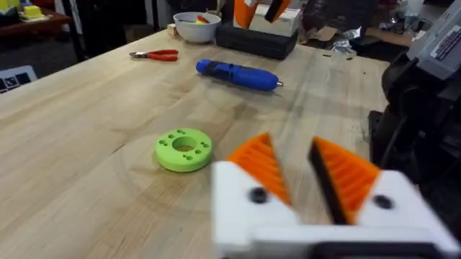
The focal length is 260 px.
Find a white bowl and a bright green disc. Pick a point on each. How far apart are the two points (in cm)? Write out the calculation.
White bowl: at (197, 33), depth ≈ 81.2 cm
Bright green disc: at (183, 146), depth ≈ 42.9 cm
Offset across the image ≈ 33.0 cm
Depth offset = 81.2 - 42.9 = 38.3 cm
Distance = sqrt(offset across the image^2 + depth offset^2) = sqrt(33.0^2 + 38.3^2) = 50.6 cm
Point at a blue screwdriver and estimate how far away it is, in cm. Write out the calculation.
Position in the image: (255, 78)
Opposite edges: (196, 67), (283, 84)
Apparent size = sqrt((283 - 196)^2 + (84 - 67)^2) = 89 px
Actual size ≈ 21.8 cm
Distance from the camera = focal length * actual size / apparent size = 260 * 21.8 / 89 = 63.7 cm
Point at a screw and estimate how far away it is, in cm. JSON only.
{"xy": [258, 196], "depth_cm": 11.0}
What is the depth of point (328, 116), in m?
0.549
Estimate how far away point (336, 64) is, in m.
0.800
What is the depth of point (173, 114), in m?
0.513
